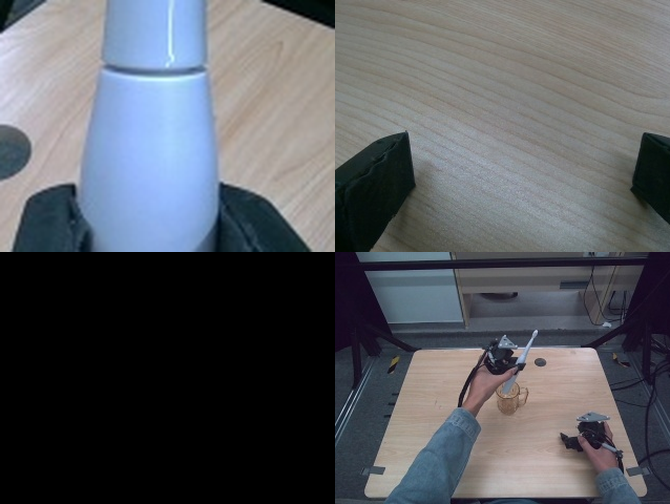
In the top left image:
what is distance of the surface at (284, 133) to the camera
38.3 centimeters, roughly.
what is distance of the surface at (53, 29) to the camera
44.8 centimeters, roughly.
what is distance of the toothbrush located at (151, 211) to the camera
9.0 centimeters, roughly.
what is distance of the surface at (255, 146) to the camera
37.4 centimeters, roughly.
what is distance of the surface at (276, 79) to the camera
42.0 centimeters, roughly.
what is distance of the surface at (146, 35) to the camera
9.0 centimeters, roughly.
